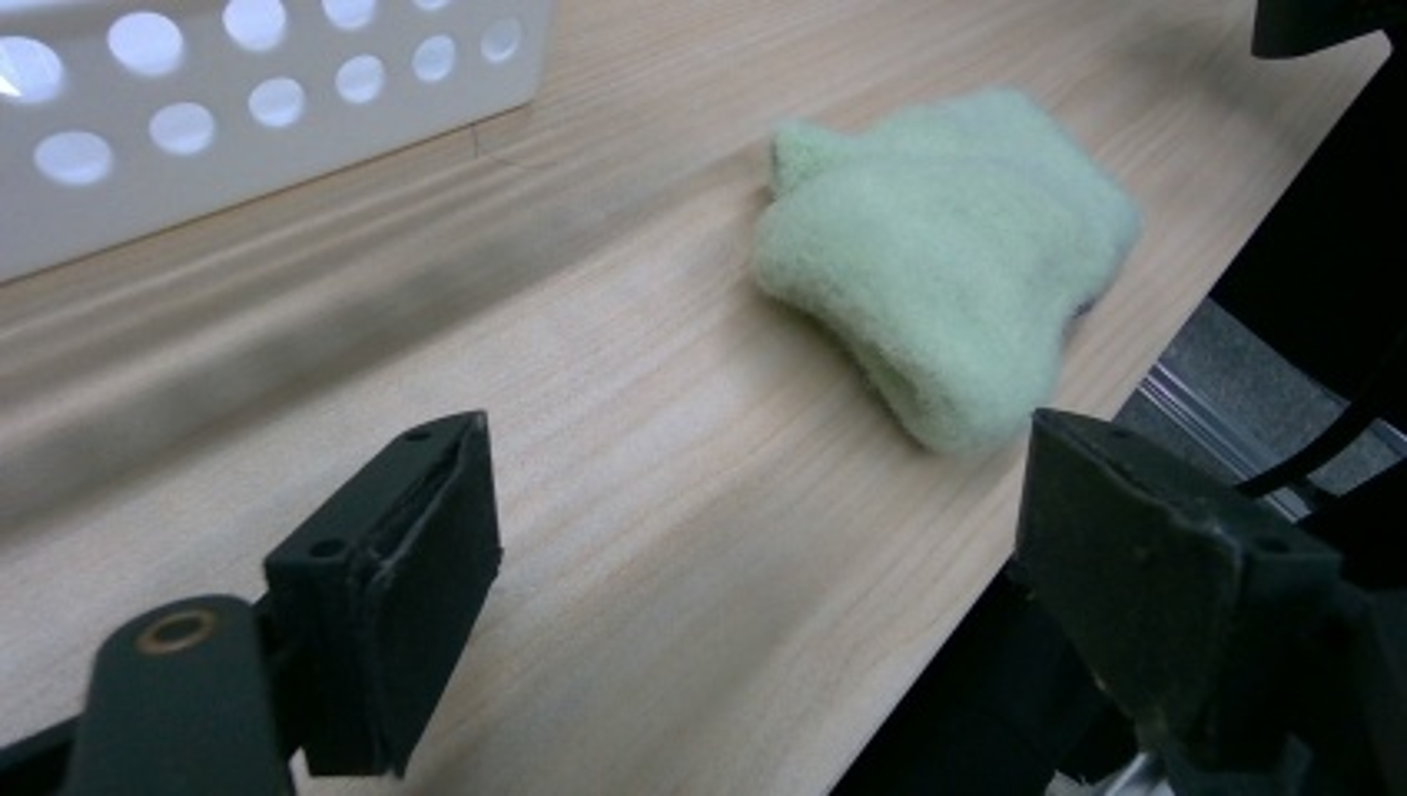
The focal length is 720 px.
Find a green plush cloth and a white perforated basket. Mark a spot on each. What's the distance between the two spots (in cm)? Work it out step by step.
Green plush cloth: at (950, 223), depth ≈ 14.9 cm
White perforated basket: at (184, 104), depth ≈ 11.0 cm
Offset in the image plane ≈ 13.2 cm
Depth offset = 14.9 − 11.0 = 3.9 cm
Straight-line distance = √(offset in the image plane² + depth offset²) = √(13.2² + 3.9²) = 13.8 cm
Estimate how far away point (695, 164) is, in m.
0.17
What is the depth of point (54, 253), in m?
0.12
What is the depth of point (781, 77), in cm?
20.2
